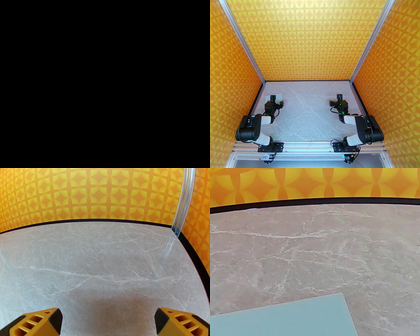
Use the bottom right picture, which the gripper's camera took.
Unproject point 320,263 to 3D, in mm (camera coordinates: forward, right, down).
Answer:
(300, 6, 12)

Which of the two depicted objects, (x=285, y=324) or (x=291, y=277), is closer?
(x=285, y=324)

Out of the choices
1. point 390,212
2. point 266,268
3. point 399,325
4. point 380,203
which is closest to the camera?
point 399,325

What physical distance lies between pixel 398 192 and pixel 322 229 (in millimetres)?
161

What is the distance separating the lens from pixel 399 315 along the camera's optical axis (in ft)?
0.762

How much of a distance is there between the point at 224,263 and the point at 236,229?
3.06 inches

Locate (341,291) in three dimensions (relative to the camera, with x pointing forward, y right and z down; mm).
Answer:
(262, 25, 38)

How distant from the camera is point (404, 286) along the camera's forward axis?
0.262m

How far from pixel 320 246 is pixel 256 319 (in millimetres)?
126

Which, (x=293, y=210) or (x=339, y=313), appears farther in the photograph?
(x=293, y=210)

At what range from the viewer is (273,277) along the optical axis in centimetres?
28.6

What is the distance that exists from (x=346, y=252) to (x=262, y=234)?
0.117 m

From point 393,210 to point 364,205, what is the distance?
0.045 metres

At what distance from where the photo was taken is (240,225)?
0.386m

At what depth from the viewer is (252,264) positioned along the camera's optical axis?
0.308 metres

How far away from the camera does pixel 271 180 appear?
1.407ft

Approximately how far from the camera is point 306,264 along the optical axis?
30.0 cm

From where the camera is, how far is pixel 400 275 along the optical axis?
27.6 centimetres

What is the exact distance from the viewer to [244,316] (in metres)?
0.244

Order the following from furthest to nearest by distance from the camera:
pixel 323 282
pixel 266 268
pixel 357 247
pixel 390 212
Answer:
pixel 390 212
pixel 357 247
pixel 266 268
pixel 323 282

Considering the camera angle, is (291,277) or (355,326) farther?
(291,277)

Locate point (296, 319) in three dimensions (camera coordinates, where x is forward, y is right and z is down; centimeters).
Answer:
(23.7, -1.6, 5.9)

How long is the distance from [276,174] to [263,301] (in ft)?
0.776
